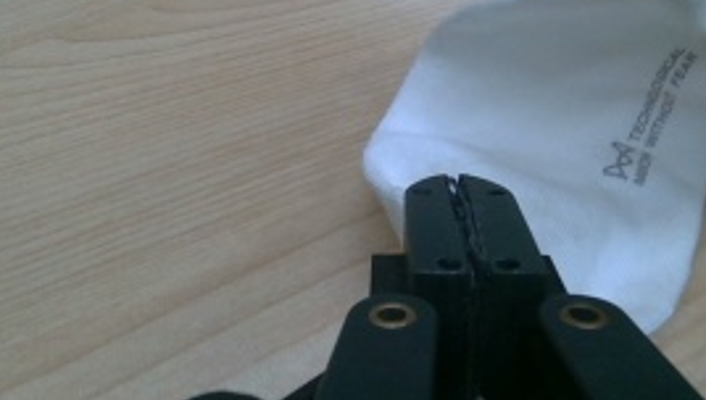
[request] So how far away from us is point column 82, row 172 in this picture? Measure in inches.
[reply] Around 6.2 in.
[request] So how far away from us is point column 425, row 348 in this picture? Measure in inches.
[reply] Around 2.5 in.
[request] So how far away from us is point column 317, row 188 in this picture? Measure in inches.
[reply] Around 6.0 in.
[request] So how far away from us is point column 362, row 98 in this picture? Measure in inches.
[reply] Around 6.5 in.
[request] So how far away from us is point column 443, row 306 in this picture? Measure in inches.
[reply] Around 3.0 in.
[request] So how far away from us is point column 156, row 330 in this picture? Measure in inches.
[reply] Around 5.3 in.
